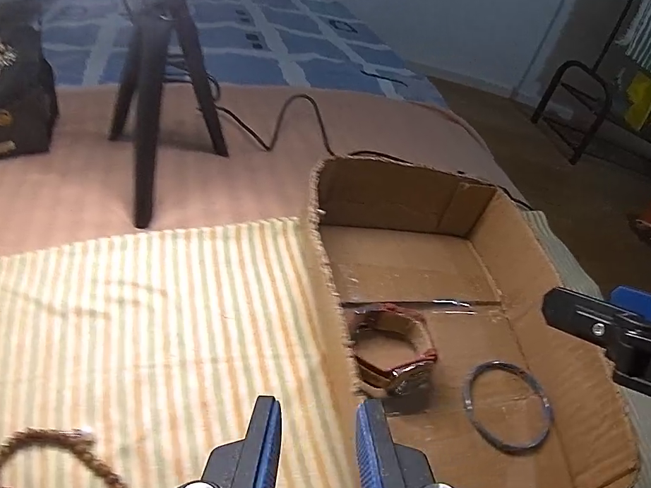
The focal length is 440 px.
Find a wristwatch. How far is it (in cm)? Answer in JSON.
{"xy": [390, 318], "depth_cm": 27.8}
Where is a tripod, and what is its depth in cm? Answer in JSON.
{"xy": [159, 13], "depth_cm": 23.9}
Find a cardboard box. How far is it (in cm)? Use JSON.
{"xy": [438, 242], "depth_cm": 36.1}
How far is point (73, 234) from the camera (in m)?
0.28
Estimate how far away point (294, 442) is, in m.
0.23
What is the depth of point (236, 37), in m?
0.64
